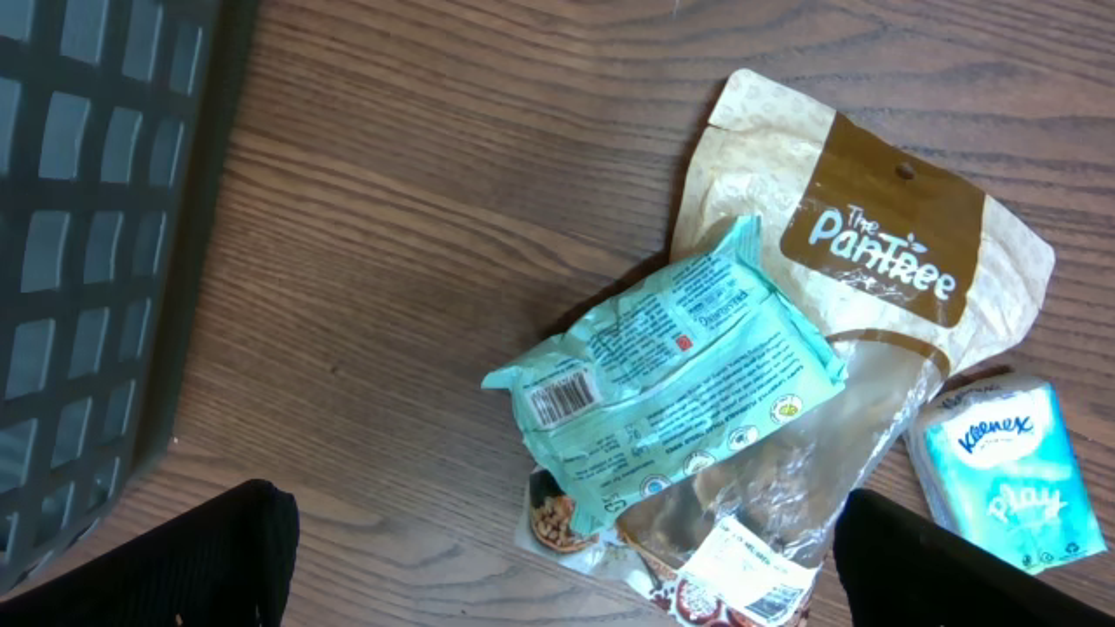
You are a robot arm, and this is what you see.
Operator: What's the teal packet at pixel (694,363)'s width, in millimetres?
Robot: Looks like 74 millimetres.
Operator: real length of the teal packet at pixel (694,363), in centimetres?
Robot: Estimated 11.5 centimetres.
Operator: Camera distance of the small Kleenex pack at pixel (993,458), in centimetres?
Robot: It's about 22.1 centimetres away.
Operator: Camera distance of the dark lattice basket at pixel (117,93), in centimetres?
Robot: The depth is 18.4 centimetres.
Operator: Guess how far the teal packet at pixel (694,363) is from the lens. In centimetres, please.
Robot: I'd say 21.4 centimetres.
